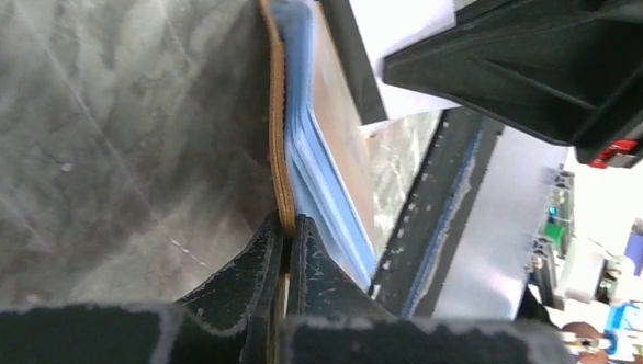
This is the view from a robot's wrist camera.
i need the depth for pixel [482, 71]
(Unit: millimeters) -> Roughly 182 millimeters
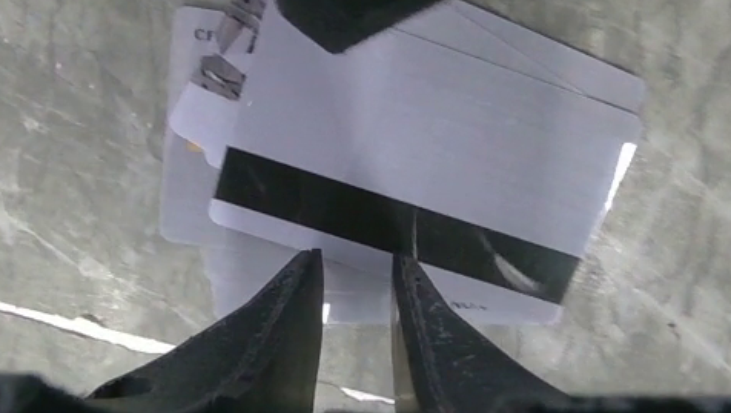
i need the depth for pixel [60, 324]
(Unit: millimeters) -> Roughly 167 millimeters
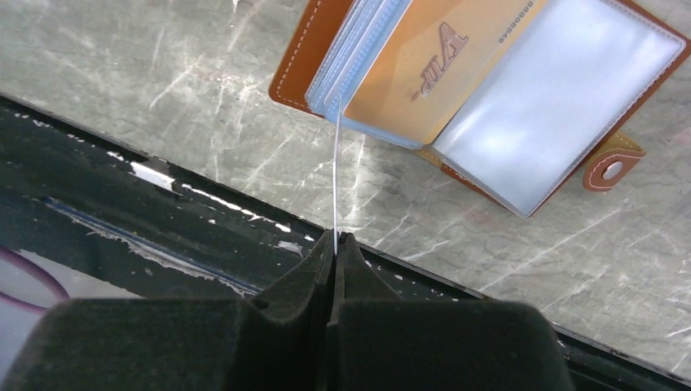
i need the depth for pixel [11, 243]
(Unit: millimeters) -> Roughly 280 millimeters
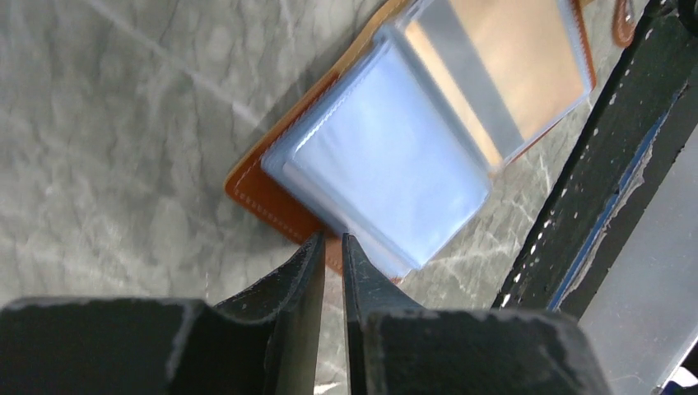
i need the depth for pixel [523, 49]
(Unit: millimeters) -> Roughly 145 millimeters
